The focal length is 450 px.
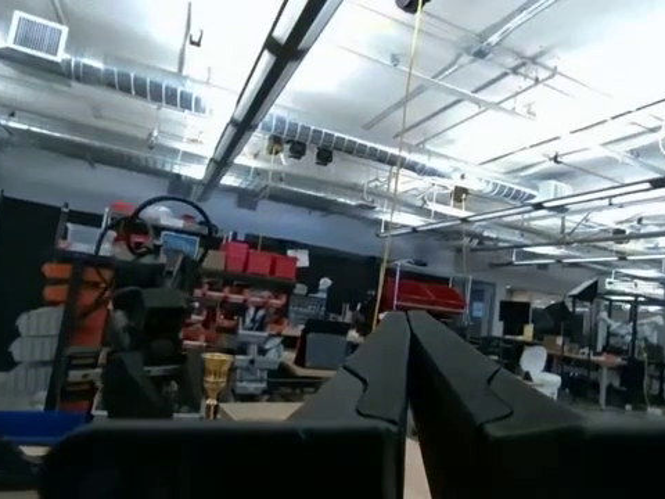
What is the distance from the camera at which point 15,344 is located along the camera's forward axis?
2375 mm

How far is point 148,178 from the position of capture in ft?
15.489

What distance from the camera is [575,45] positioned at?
8.706 ft

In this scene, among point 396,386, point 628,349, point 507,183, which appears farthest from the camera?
point 628,349

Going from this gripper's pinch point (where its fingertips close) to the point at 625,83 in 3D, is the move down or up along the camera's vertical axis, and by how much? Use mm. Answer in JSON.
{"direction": "up", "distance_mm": 1146}

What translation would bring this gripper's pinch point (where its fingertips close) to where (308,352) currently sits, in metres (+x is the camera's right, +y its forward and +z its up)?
(-0.141, 2.238, -0.519)

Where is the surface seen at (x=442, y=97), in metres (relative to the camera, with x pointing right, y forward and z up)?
(0.861, 3.443, 1.183)

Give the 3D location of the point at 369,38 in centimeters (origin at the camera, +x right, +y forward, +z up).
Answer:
(24.0, 288.5, 136.8)

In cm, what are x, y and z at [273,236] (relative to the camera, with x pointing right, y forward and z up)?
(-61.4, 478.5, 13.9)

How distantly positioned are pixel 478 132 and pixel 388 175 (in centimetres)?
119.4

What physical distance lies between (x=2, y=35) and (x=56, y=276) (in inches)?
75.70

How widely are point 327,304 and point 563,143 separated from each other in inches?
105.28

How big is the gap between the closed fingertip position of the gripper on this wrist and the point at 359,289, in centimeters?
465.9

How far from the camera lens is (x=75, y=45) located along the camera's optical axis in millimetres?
3323

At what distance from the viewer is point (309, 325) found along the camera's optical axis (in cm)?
237.4

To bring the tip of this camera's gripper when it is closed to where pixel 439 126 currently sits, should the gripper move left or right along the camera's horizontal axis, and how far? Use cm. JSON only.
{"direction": "right", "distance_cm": 92.7}

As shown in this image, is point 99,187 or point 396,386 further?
point 99,187

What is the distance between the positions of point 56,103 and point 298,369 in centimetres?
329.4

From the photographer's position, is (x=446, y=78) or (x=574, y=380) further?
(x=574, y=380)

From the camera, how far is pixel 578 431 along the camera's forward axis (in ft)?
0.115

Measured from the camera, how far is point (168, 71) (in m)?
3.470

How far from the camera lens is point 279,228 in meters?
4.825

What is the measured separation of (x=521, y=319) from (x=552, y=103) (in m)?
2.509

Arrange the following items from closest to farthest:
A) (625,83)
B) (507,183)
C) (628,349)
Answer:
(625,83)
(507,183)
(628,349)

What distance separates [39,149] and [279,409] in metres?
4.961

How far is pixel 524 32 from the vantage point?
2636 mm
